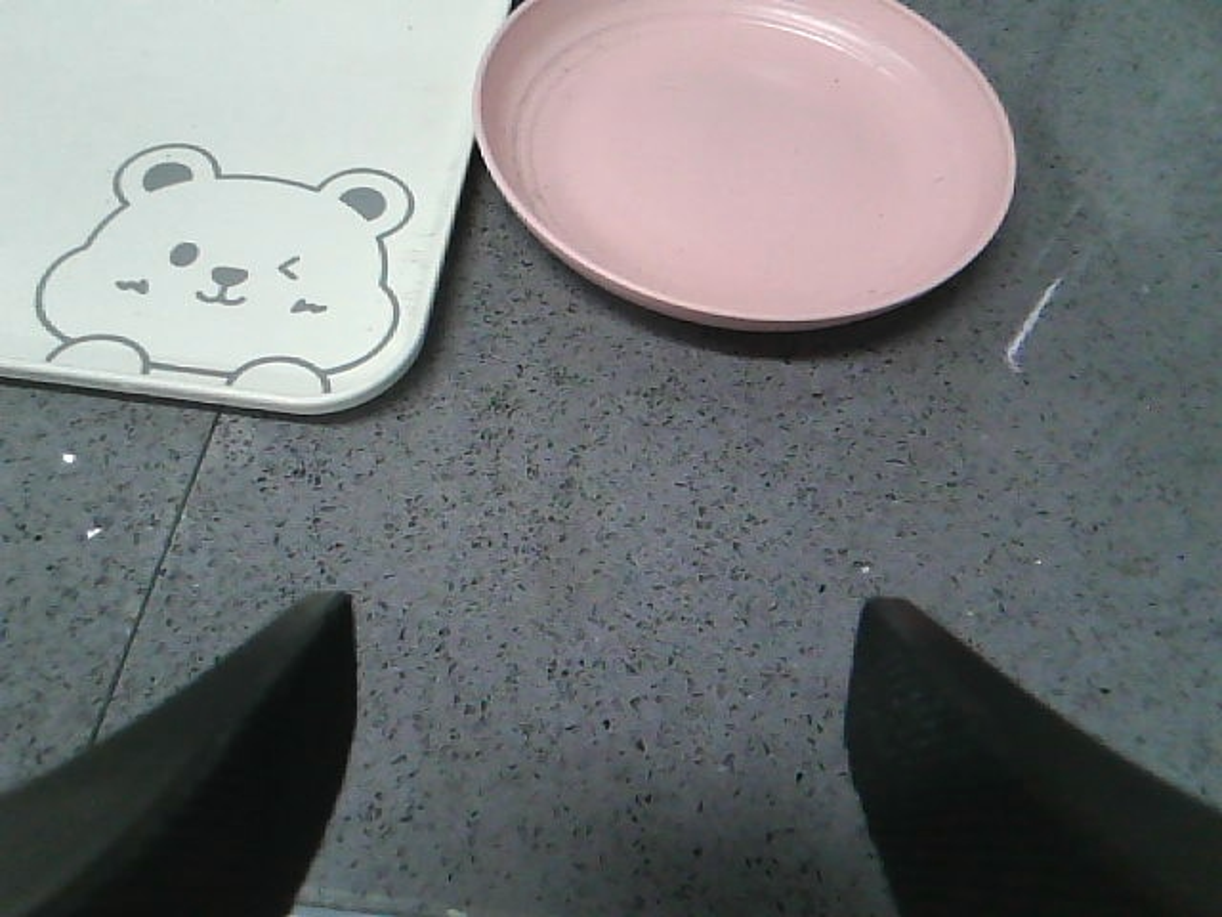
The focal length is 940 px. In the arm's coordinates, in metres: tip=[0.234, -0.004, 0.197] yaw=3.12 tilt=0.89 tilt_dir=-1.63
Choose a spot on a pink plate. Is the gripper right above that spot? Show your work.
Pink plate: at (745, 163)
Spot straight below the gripper: (576, 817)
Gap right in the image ≈ 0.060 m
Gap up in the image ≈ 0.237 m
Image right, in the arm's axes = (cos(yaw), sin(yaw)) = (cos(3.12), sin(3.12)) = (-1.000, 0.022)
Image up, in the arm's axes = (-sin(yaw), cos(yaw)) = (-0.022, -1.000)
Move = gap right × image right + gap up × image up = 0.060 × (-1.000, 0.022) + 0.237 × (-0.022, -1.000) = (-0.065, -0.236) m
New position = tip + move = (0.234, -0.004) + (-0.065, -0.236) = (0.169, -0.240) m
Length of the move = √((-0.065)² + (-0.236)²) = 0.245 m
Lined up (within 0.02 m)? 0.245 ≥ 0.02, so no
